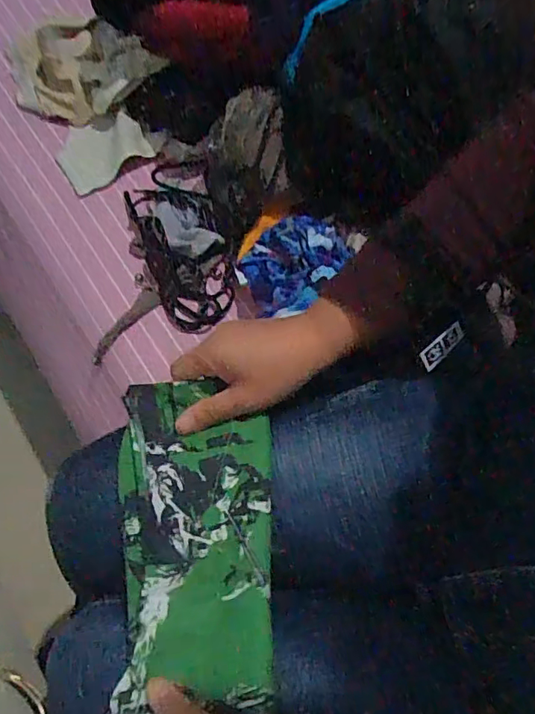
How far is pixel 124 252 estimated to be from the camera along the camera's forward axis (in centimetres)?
61.0

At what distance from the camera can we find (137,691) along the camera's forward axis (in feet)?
1.004

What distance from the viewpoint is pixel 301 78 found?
21.19 inches

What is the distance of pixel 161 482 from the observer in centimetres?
35.9

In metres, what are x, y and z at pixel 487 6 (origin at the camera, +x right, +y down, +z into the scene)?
(0.183, -0.283, 0.484)

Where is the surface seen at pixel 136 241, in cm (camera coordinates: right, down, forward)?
(-14.5, -12.0, 61.0)

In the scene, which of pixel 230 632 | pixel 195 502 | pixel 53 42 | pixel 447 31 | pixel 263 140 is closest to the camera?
pixel 230 632

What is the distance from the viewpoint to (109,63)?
2.134 ft

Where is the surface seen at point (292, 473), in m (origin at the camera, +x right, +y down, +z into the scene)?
(0.017, 0.085, 0.366)

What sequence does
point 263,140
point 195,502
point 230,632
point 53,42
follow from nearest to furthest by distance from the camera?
1. point 230,632
2. point 195,502
3. point 263,140
4. point 53,42

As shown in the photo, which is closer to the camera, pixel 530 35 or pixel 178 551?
pixel 178 551

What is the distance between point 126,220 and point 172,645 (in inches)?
18.63

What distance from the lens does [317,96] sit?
54.1 centimetres

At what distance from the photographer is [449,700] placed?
0.947 ft

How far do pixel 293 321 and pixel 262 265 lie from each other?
181mm

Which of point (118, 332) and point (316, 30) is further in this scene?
point (118, 332)

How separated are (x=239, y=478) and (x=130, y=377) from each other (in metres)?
0.247

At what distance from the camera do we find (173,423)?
0.388 m

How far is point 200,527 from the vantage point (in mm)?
352

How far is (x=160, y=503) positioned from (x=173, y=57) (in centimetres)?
51.8

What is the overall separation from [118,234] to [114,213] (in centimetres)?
2.8

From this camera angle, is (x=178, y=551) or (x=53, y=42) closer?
(x=178, y=551)
